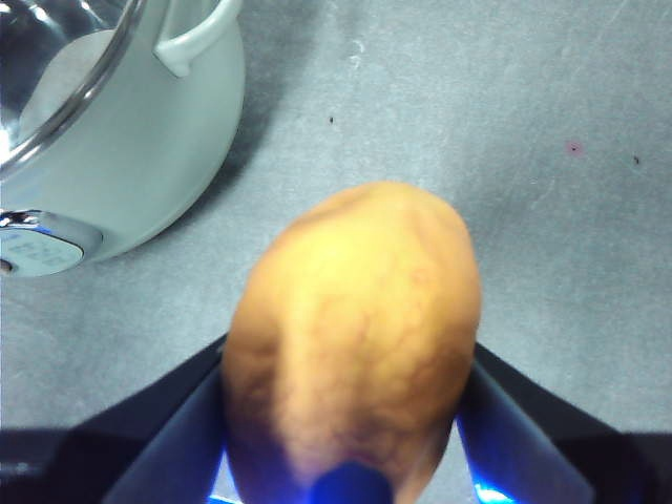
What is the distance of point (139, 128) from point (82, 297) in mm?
162

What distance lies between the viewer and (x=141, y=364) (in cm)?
31.9

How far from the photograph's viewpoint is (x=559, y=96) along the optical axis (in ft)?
1.015

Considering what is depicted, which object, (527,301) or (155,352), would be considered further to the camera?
(155,352)

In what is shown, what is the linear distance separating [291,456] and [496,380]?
4.3 cm

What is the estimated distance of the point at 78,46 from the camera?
1.164 feet

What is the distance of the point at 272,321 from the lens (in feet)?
0.296

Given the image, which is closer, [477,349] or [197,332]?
[477,349]

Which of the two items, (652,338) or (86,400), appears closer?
(652,338)

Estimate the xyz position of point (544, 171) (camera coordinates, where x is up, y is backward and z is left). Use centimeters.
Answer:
(5.0, -30.2, -12.7)

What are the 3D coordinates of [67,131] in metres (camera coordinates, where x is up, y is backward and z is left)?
(0.051, -0.205, 0.119)

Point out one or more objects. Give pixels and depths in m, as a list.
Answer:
- potato [353,326]: 0.086 m

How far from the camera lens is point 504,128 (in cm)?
31.1

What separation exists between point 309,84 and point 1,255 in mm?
216

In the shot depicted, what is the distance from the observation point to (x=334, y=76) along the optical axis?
1.110 feet

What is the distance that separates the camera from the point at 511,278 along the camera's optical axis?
0.293 meters

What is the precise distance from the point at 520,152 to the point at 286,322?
26.2 cm

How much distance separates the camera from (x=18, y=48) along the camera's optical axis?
0.340 meters
